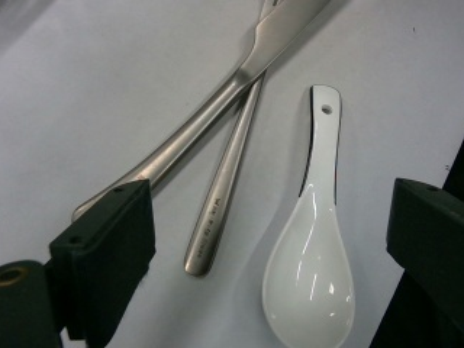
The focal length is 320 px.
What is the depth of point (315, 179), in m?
0.155
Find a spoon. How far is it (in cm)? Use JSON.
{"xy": [312, 267], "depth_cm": 14.7}
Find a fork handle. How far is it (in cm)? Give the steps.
Position in the image: (225, 190)
Edge pixels: (193, 274), (258, 80)
Size in the image = √((258 − 193)² + (274 − 80)²) = 205 px
True size ≈ 10.7 cm
Distance = focal length × true size / size in the image = 320 × 10.7 / 205 = 16.7 cm
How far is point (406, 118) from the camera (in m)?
0.182
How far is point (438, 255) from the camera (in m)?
0.078
